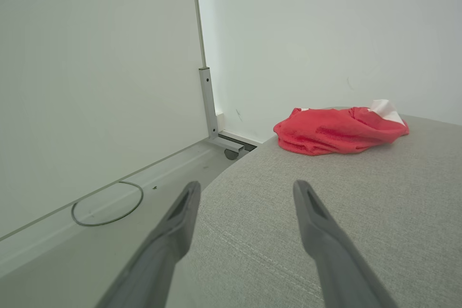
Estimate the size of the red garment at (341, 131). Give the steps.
Real size ≈ 19.9 cm
Edge pixels: (275, 132), (408, 130)
Apparent size = √((408 - 275)² + (132 - 130)²) = 133 px
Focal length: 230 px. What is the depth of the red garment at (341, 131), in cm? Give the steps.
Distance from the camera = focal length × real size / apparent size = 230 × 19.9 / 133 = 34.4 cm
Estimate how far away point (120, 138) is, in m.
0.74
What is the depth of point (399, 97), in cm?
62.8
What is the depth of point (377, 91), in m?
0.66
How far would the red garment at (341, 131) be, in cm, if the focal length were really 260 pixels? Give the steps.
Distance from the camera = focal length × real size / apparent size = 260 × 19.9 / 133 = 38.9 cm
